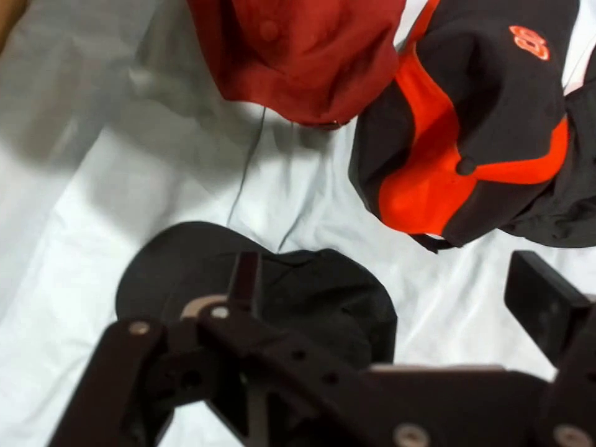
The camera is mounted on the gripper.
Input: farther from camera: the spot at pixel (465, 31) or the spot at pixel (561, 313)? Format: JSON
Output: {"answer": "spot at pixel (465, 31)"}
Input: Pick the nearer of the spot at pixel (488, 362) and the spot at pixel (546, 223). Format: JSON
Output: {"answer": "spot at pixel (546, 223)"}
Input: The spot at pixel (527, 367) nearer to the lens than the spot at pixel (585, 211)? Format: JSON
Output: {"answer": false}
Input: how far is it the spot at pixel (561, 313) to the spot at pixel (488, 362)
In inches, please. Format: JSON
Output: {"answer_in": 16.3}
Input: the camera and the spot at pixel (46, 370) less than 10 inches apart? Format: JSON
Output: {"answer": false}
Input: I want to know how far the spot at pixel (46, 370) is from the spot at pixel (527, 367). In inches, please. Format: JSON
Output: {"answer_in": 20.6}
